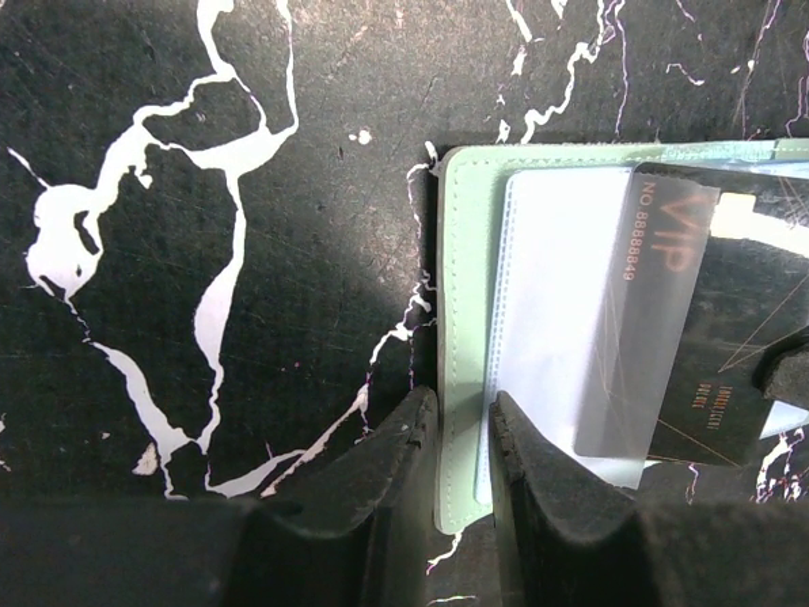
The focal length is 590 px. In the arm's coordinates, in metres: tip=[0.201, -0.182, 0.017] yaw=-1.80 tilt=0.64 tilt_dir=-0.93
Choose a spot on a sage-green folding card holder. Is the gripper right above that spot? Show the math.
Sage-green folding card holder: at (477, 169)
Going straight down, the gripper lands at: (459, 401)
Gap right in the picture: about 0.005 m
Gap up in the picture: about 0.058 m
Picture right, in the arm's axes = (cos(yaw), sin(yaw)) = (cos(-1.80), sin(-1.80)) = (-0.227, -0.974)
Picture up, in the arm's axes = (-sin(yaw), cos(yaw)) = (0.974, -0.227)
Move = gap right * picture right + gap up * picture up = 0.005 * (-0.227, -0.974) + 0.058 * (0.974, -0.227) = (0.055, -0.018) m
Goal = tip + move = (0.201, -0.182) + (0.055, -0.018) = (0.256, -0.200) m
Length of the move = sqrt(0.055^2 + (-0.018)^2) = 0.058 m
Lined up (within 0.02 m)? 0.058 >= 0.02, so no
